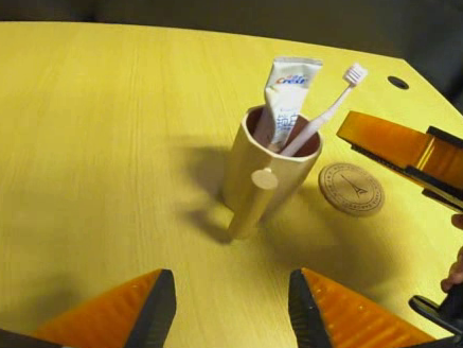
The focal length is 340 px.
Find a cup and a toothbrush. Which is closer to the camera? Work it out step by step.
Cup: at (262, 179), depth ≈ 25.1 cm
Toothbrush: at (355, 73), depth ≈ 29.2 cm
Comparison: 25.1 < 29.2
Answer: cup
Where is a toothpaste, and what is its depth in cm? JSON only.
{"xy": [295, 71], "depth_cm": 27.6}
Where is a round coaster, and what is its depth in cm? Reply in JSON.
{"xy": [351, 188], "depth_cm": 40.8}
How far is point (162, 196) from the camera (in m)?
0.330
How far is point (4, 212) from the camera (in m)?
0.260
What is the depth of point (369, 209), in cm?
38.2
